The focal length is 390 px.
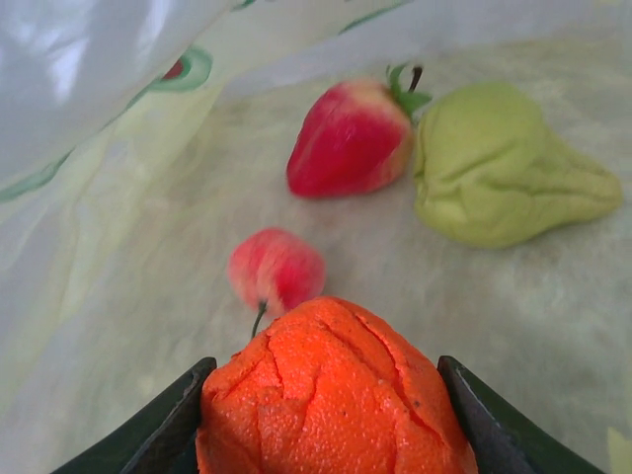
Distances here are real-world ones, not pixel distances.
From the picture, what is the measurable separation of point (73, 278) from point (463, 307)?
0.225 metres

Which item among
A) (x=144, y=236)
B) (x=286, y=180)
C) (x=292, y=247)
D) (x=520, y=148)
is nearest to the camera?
(x=520, y=148)

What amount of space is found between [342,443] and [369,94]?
16.3 cm

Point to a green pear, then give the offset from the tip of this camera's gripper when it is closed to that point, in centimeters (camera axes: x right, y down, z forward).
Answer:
(504, 168), offset (6.6, -6.0, 4.6)

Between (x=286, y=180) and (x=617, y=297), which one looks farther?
(x=286, y=180)

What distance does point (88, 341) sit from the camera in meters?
0.206

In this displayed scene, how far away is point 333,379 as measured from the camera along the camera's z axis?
75 millimetres

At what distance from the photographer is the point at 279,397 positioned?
74mm

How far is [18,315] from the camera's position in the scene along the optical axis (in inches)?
9.04

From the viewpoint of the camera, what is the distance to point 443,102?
0.515 ft

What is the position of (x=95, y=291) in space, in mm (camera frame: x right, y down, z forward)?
(-132, 32, 225)

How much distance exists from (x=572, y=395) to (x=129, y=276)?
223 mm

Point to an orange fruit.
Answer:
(331, 390)

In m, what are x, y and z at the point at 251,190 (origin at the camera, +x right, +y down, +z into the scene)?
(-0.043, -0.030, 0.241)

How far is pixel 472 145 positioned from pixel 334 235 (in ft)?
0.282

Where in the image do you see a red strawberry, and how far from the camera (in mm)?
(351, 139), 186 mm

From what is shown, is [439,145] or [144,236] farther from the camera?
[144,236]

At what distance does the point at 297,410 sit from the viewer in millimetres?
72

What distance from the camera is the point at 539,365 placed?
0.483 ft

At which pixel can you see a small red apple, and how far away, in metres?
(276, 268), 0.163 metres

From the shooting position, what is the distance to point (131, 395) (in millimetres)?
182
